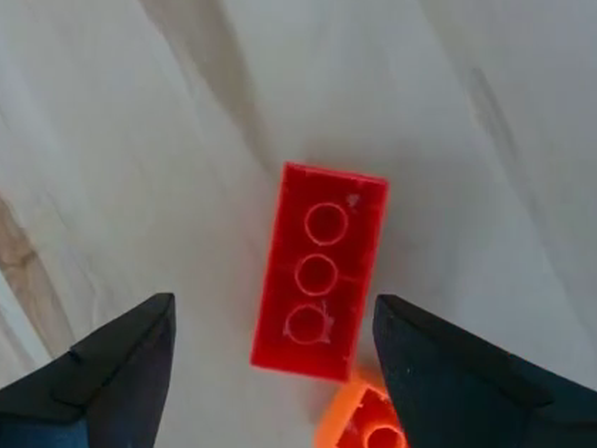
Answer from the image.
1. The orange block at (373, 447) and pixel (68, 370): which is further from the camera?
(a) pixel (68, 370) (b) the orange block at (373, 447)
(b) the orange block at (373, 447)
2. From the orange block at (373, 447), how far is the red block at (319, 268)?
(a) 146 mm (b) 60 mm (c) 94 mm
(b) 60 mm
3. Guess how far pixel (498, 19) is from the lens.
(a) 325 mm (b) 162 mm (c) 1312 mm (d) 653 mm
(b) 162 mm
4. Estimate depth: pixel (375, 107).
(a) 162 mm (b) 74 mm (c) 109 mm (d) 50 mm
(a) 162 mm
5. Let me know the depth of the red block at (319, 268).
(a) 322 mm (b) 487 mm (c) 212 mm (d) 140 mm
(d) 140 mm
